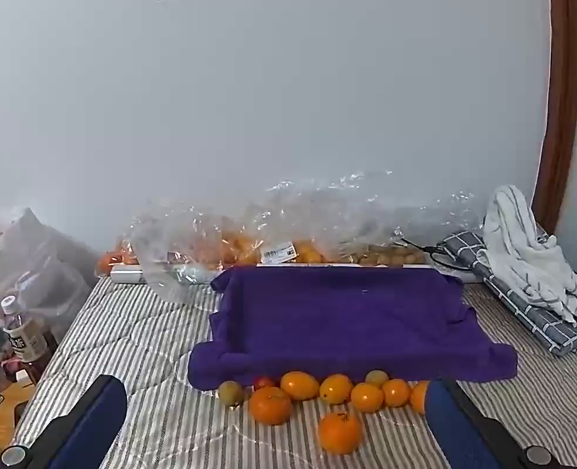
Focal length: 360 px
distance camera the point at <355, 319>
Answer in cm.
49 cm.

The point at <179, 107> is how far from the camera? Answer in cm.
59 cm.

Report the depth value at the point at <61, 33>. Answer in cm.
50 cm.

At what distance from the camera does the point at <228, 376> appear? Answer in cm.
36 cm.

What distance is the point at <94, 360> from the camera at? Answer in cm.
39 cm.

